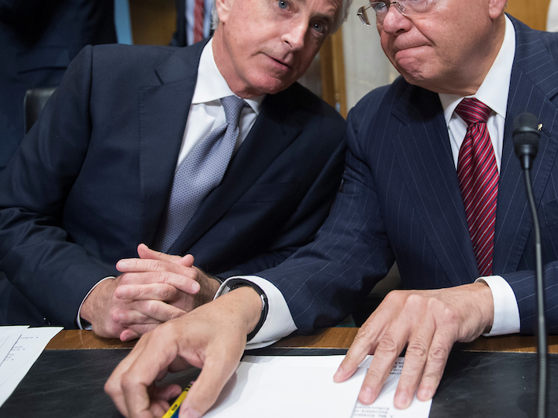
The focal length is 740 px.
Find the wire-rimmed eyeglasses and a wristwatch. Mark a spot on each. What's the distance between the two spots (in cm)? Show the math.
Wire-rimmed eyeglasses: at (409, 0), depth ≈ 95.6 cm
Wristwatch: at (264, 303), depth ≈ 77.0 cm
Difference in the image plane ≈ 38.5 cm
Depth difference = 95.6 − 77.0 = 18.6 cm
Straight-line distance = √(difference in the image plane² + depth difference²) = √(38.5² + 18.6²) = 42.8 cm
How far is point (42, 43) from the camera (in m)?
1.385
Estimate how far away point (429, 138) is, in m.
0.975
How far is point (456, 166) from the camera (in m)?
0.972
